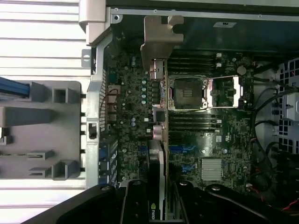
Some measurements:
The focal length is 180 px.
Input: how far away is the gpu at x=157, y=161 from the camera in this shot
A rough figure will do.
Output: 14cm
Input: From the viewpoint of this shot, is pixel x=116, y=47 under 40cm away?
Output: yes
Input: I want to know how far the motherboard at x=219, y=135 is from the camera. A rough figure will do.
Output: 39cm
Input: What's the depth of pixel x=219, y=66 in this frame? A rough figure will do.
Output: 37cm
